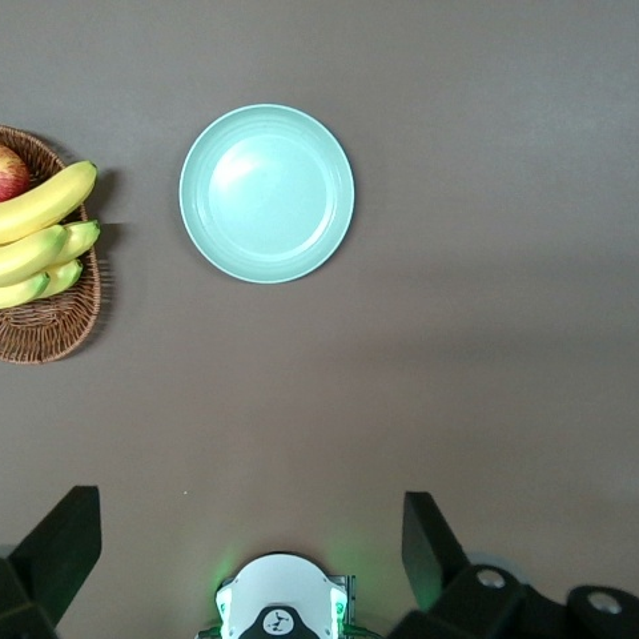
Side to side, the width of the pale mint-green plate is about 19.9 centimeters.
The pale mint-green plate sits 60.5 centimeters from the camera.
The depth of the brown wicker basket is 64.4 centimeters.
